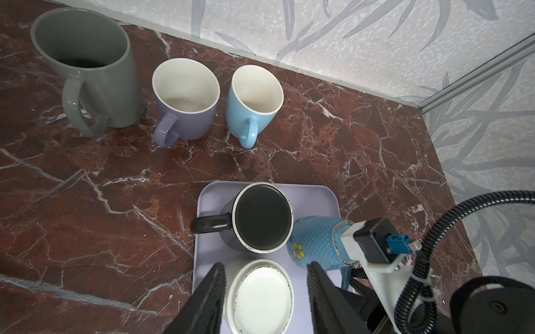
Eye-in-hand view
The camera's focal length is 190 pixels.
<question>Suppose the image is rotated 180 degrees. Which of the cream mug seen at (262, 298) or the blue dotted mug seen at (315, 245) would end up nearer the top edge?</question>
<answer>The cream mug</answer>
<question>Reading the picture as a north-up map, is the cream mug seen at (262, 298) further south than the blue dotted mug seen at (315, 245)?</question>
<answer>Yes</answer>
